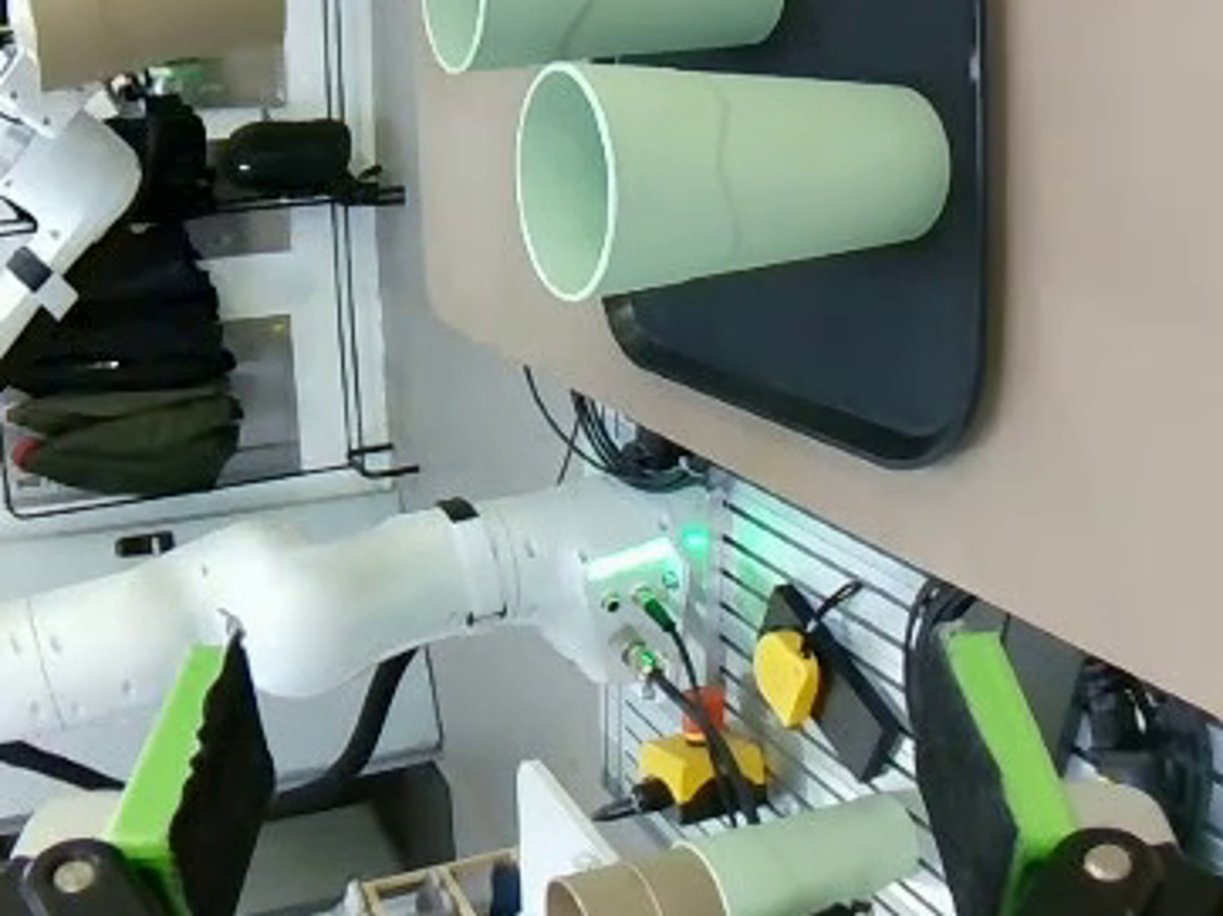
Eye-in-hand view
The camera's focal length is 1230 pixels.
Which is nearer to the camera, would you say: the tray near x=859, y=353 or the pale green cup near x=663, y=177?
pale green cup
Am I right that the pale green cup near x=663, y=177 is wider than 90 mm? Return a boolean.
false
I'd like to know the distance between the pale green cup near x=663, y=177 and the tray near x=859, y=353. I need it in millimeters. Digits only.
182
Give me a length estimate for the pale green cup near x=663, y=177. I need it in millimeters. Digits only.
171
